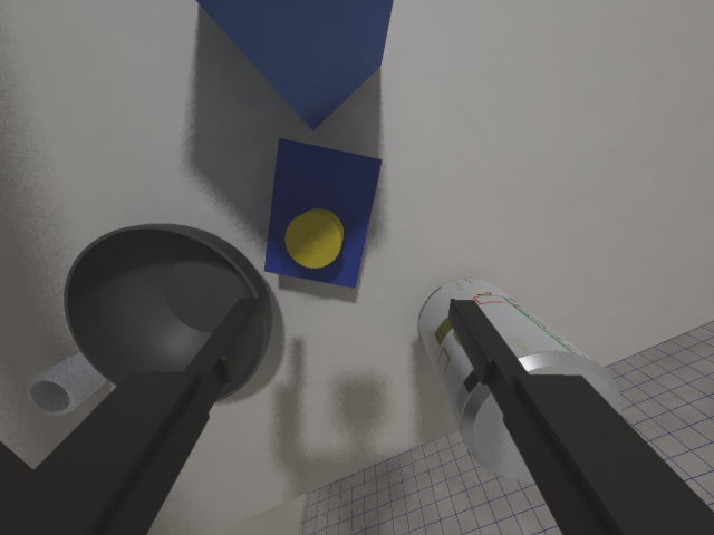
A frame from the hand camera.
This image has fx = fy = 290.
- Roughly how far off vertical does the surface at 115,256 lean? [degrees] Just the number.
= 23
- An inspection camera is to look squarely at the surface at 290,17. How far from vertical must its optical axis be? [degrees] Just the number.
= 90
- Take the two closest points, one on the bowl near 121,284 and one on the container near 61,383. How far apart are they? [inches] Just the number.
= 2
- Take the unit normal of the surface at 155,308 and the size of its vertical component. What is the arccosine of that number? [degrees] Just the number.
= 33
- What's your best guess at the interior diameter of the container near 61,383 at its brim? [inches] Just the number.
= 1
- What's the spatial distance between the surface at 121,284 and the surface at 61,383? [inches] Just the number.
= 4
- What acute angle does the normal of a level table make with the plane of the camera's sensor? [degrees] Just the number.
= 74
